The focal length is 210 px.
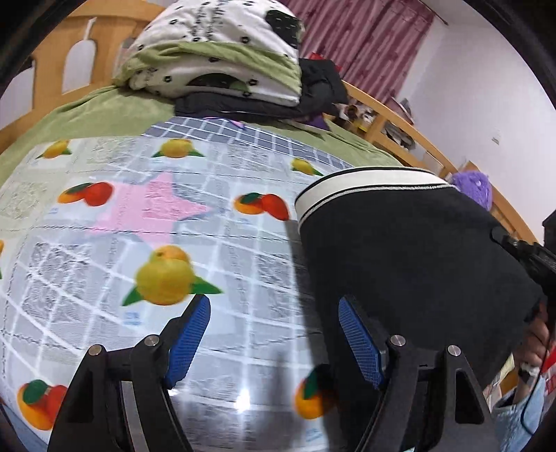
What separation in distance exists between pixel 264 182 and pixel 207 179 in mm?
92

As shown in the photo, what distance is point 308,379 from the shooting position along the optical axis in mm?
153

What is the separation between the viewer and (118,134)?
11.32 inches

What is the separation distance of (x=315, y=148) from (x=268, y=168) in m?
0.28

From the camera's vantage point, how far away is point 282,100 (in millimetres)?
536

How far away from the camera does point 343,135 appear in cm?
86.4

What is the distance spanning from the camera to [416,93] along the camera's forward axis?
1.65 metres

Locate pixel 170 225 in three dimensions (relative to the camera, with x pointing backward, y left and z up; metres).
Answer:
(-0.207, 0.111, 0.017)

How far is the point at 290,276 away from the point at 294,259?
0.03m

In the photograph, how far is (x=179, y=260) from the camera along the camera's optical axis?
0.608ft

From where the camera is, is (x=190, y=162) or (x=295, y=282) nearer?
(x=295, y=282)

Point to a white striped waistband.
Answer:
(368, 184)

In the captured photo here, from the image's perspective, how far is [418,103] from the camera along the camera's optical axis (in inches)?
64.78

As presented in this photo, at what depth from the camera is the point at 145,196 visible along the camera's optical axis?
0.22 m

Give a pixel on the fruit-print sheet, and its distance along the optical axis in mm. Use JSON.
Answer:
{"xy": [138, 216], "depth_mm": 198}

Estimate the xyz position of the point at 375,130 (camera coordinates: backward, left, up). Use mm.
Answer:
(-959, -546, 600)

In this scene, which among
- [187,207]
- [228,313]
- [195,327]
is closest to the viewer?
[195,327]

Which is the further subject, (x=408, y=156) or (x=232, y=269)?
(x=408, y=156)

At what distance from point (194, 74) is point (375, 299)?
64.0cm

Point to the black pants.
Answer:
(410,257)
